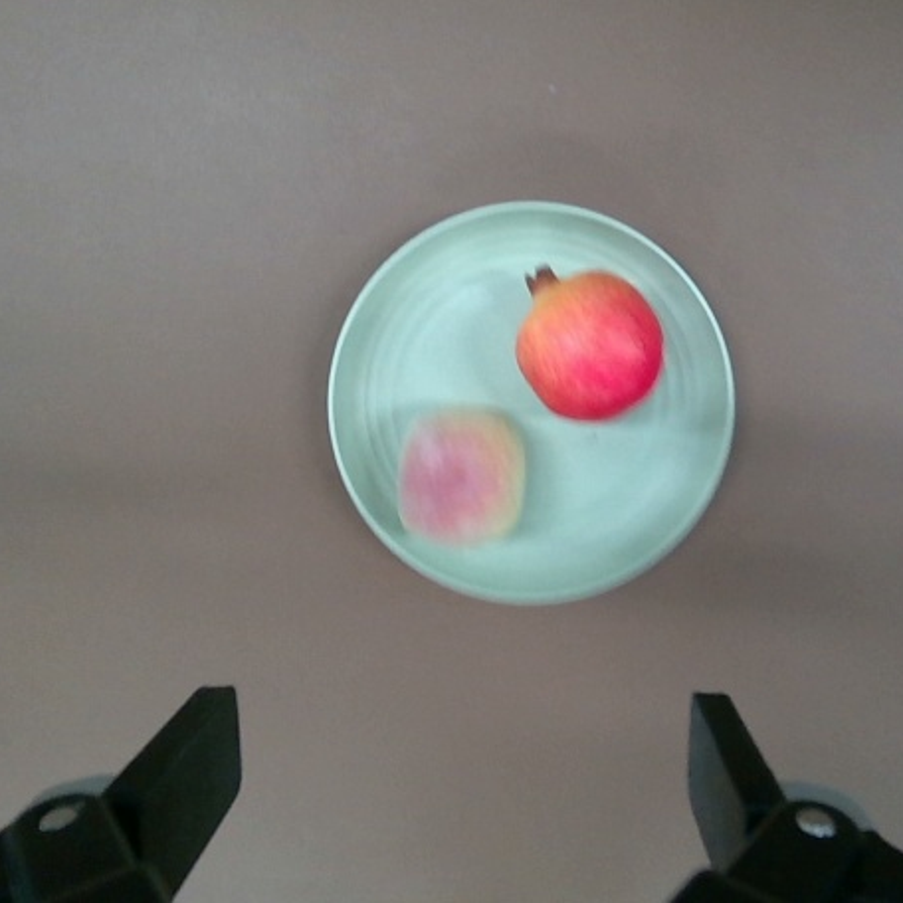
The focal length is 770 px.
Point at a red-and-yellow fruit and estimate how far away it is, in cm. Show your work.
Pixel: (589, 339)
Endpoints: (585, 419), (595, 269)
Apparent span = √((595 - 585)² + (419 - 269)²) = 150 px
True span ≈ 7.6 cm
Distance = focal length · true span / apparent span = 770 · 7.6 / 150 = 39.0 cm
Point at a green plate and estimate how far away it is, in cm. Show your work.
Pixel: (620, 488)
Endpoints: (329, 402), (733, 402)
Apparent span = 733 - 329 = 404 px
True span ≈ 22.5 cm
Distance = focal length · true span / apparent span = 770 · 22.5 / 404 = 42.9 cm
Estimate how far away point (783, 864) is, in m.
0.096
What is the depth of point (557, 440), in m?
0.449
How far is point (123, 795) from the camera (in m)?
0.114
